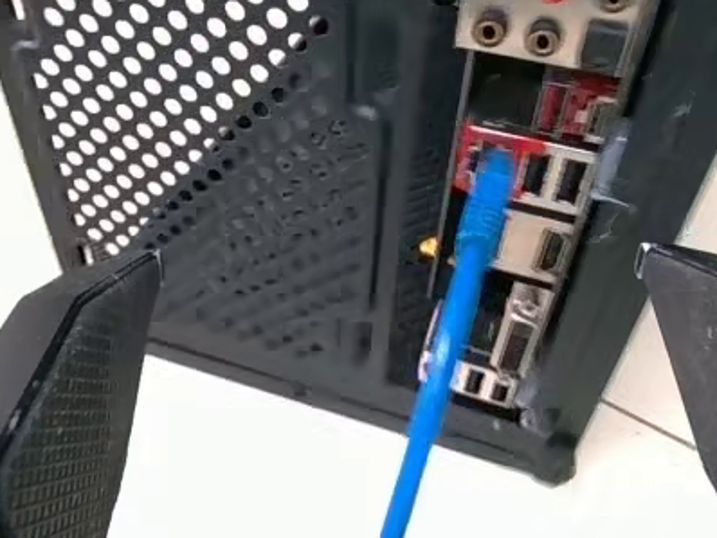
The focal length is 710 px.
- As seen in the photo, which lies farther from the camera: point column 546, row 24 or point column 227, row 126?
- point column 227, row 126
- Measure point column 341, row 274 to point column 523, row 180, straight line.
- 6.6 centimeters
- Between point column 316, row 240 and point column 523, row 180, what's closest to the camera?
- point column 523, row 180
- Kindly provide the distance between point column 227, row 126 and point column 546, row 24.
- 8.6 centimeters
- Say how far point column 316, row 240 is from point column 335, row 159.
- 3.1 centimeters
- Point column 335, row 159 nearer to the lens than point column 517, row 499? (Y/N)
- Y
